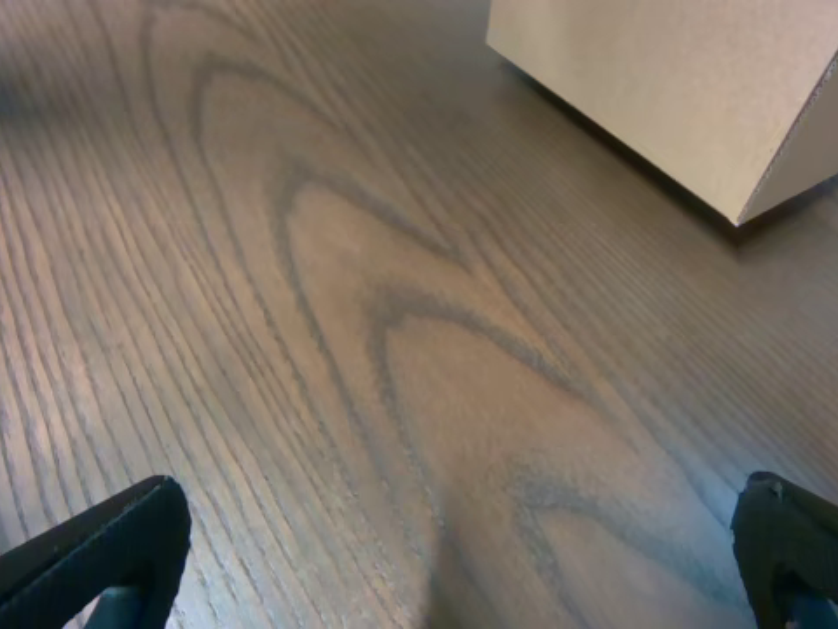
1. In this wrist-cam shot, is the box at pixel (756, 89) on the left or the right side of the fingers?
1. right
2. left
1.
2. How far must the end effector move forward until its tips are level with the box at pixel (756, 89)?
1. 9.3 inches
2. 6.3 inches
2.
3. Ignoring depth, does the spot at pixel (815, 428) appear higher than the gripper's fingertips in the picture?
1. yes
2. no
1.
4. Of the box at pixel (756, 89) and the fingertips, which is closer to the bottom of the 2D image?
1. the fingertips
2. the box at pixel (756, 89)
1.
